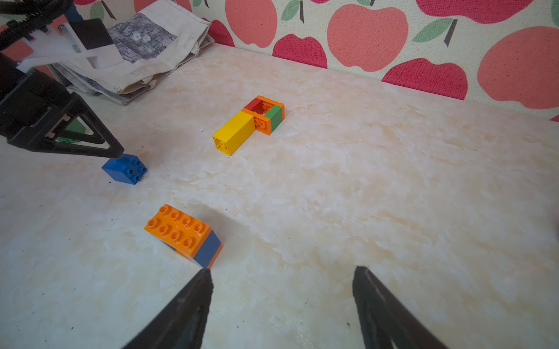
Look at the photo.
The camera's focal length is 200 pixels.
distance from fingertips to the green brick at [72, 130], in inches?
9.7 in.
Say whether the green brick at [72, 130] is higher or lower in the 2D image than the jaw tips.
The green brick at [72, 130] is higher in the 2D image.
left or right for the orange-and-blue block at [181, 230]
Looks like left.
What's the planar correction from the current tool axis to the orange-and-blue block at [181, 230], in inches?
Move the gripper 4.2 in to the left and 2.3 in down.
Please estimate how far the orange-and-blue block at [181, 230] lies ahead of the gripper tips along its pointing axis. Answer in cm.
9.3 cm or so.
